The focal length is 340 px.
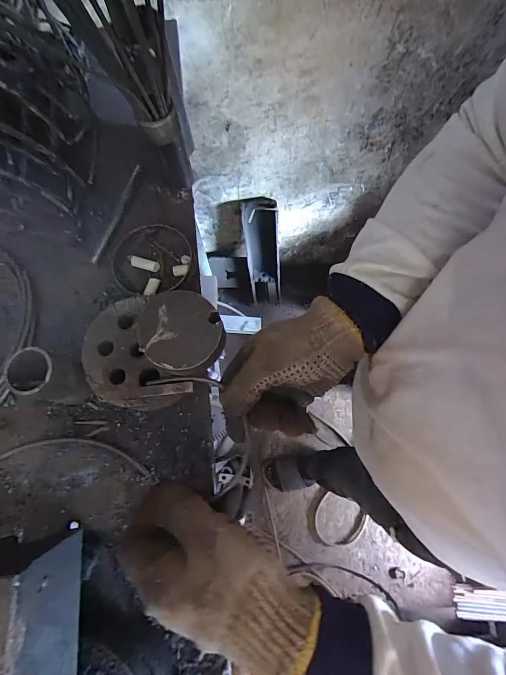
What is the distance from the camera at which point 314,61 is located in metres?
0.614

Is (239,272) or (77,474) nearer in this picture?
(77,474)

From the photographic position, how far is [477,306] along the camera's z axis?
0.735 feet

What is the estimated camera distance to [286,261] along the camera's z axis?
124.6cm

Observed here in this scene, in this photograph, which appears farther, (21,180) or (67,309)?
(67,309)

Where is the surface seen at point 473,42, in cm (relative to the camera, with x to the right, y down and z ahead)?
(40.1, -53.7, 61.7)

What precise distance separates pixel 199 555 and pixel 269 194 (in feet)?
2.961

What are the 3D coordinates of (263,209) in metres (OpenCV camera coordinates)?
(0.027, -0.349, 0.924)

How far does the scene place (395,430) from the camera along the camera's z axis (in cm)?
25.7

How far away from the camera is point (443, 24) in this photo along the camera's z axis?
0.582 meters

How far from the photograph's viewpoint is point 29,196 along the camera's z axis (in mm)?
347

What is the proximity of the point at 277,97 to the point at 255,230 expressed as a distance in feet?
1.179

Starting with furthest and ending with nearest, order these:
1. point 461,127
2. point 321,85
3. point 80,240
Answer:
point 321,85
point 80,240
point 461,127

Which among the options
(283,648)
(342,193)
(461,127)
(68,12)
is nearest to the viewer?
(283,648)

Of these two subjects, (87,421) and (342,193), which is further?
(342,193)

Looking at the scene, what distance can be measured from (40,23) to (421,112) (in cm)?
74.3

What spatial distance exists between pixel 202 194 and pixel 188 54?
0.340m

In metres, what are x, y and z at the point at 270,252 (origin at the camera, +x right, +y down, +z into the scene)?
(0.055, -0.266, 1.065)

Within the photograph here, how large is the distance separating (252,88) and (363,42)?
207 millimetres

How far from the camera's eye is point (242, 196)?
0.930m

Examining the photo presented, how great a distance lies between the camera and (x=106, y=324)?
32.8 cm

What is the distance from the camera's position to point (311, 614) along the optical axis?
20.5cm

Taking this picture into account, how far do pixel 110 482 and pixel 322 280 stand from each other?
3.686 ft
